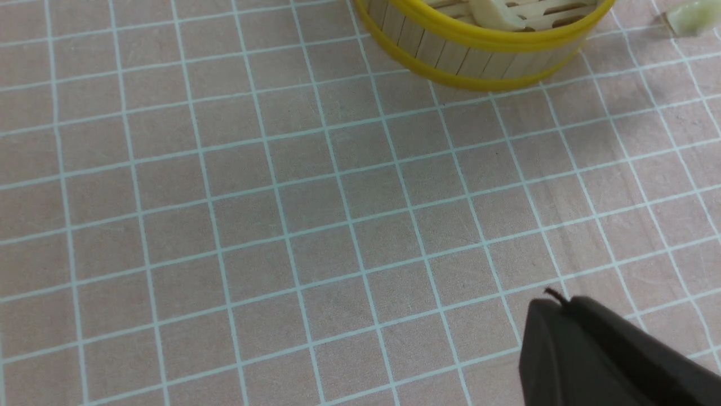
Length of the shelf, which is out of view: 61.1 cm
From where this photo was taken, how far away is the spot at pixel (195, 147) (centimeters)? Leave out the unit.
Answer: 39
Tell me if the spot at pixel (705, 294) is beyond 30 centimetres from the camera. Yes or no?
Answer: Yes
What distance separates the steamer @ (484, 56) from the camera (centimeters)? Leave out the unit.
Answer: 39
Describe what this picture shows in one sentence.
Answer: A round slatted container with a pale object inside sits at the top of a tiled-looking surface, with another pale object at the top right and a dark gripper at the bottom right.
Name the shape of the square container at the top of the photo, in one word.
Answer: Round
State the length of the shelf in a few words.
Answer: 61.1 cm
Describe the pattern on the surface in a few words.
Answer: A grid of pale lines
